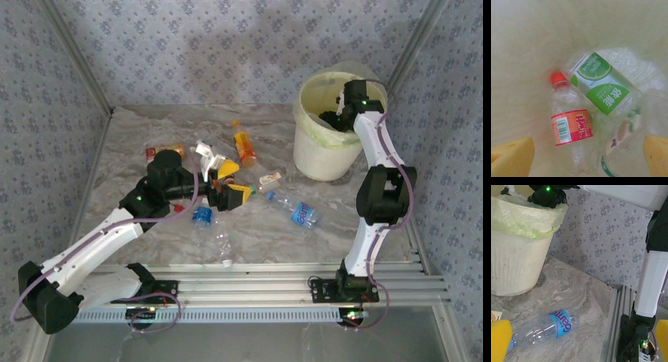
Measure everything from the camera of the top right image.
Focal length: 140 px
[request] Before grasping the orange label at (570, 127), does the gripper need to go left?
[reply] yes
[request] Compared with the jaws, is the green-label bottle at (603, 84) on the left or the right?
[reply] right
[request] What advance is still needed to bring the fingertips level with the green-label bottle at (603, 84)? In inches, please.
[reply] roughly 4.4 inches
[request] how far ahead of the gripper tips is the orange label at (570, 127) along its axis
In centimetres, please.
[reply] roughly 8.9 centimetres
